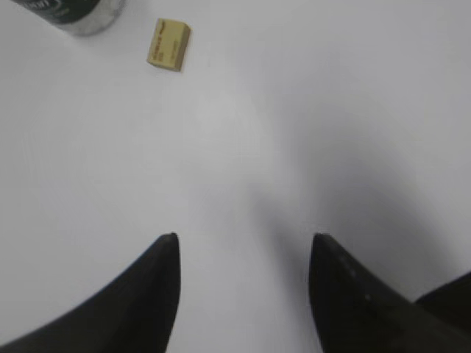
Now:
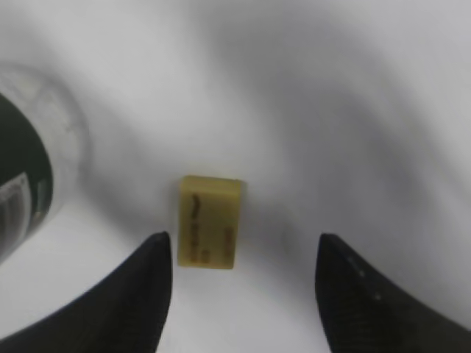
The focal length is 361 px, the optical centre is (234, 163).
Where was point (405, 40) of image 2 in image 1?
out of view
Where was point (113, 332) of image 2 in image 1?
on the gripper
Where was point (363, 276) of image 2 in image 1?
on the gripper
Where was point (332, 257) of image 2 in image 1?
on the gripper
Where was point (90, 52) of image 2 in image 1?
out of view
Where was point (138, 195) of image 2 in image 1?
[136, 28]
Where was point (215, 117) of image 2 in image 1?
out of view
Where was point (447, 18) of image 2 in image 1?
out of view
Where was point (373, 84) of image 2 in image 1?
out of view
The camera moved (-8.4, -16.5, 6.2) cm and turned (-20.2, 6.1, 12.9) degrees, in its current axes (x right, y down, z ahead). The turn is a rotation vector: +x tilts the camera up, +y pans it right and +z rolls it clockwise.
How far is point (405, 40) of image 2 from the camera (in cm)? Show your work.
Same point in image 1: out of view, so can't triangulate
Estimated depth ~ 11.7 cm
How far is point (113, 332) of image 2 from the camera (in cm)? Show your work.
Same point in image 1: it moves with the camera, so can't triangulate
Estimated depth ~ 7.1 cm
